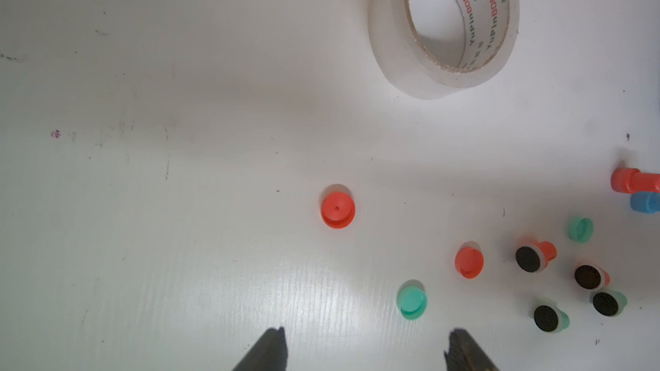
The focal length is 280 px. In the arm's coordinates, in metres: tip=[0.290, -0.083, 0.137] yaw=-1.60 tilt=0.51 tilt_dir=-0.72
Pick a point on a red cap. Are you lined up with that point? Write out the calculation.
Red cap: at (337, 209)
Where the gripper would land: (312, 244)
Gap right in the image ≈ 0.018 m
Gap up in the image ≈ 0.025 m
Image right, in the arm's axes = (cos(yaw), sin(yaw)) = (cos(-1.60), sin(-1.60)) = (-0.029, -1.000)
Image up, in the arm's axes = (-sin(yaw), cos(yaw)) = (1.000, -0.029)
Move = gap right × image right + gap up × image up = 0.018 × (-0.029, -1.000) + 0.025 × (1.000, -0.029) = (0.024, -0.019) m
Goal = tip + move = (0.290, -0.083) + (0.024, -0.019) = (0.314, -0.102) m
Distance to move = √(0.024² + (-0.019)²) = 0.031 m
Lined up (within 0.02 m)? 0.031 ≥ 0.02, so no
